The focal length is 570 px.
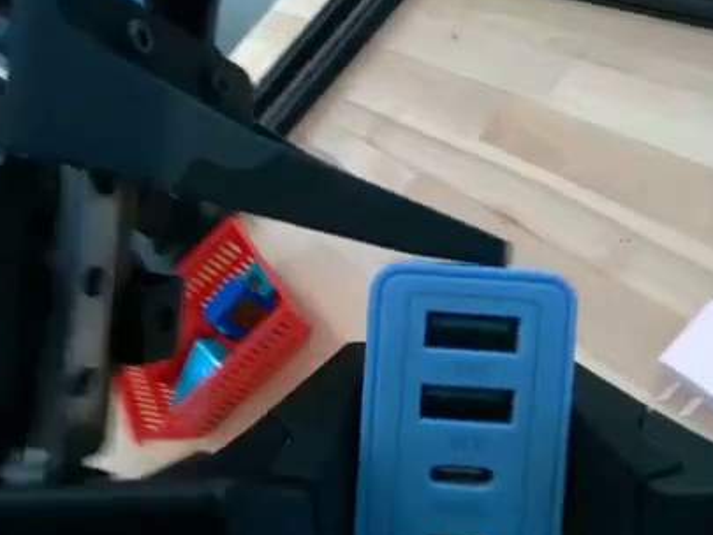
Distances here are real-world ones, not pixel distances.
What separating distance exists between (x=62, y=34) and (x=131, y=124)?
15mm

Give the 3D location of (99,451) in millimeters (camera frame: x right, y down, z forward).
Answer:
(-55, 39, 125)

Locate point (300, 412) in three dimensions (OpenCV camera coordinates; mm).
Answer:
(-7, 19, 75)

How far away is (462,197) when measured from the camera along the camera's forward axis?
0.433m

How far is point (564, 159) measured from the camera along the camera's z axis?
0.402 meters

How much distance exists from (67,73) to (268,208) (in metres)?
0.036

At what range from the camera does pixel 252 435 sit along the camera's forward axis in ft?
0.228

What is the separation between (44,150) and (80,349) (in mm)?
45

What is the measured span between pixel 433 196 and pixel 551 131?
101 mm

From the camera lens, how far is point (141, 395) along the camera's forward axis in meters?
0.451

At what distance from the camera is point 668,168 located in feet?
1.175

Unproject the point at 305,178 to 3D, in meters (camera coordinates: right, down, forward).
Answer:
(-0.008, -0.014, 0.092)

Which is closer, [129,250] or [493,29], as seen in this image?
[129,250]

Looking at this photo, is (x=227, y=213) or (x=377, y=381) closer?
(x=377, y=381)

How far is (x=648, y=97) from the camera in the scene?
0.387m

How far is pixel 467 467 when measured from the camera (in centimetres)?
7.3

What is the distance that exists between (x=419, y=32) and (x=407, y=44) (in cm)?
1.7

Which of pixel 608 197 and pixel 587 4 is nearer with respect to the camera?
pixel 608 197

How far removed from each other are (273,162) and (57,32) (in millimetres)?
36

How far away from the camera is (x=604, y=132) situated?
0.393m

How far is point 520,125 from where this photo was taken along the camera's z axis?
434mm

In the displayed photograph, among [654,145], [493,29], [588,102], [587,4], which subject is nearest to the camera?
[654,145]

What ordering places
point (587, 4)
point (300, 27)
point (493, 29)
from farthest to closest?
point (300, 27) → point (493, 29) → point (587, 4)
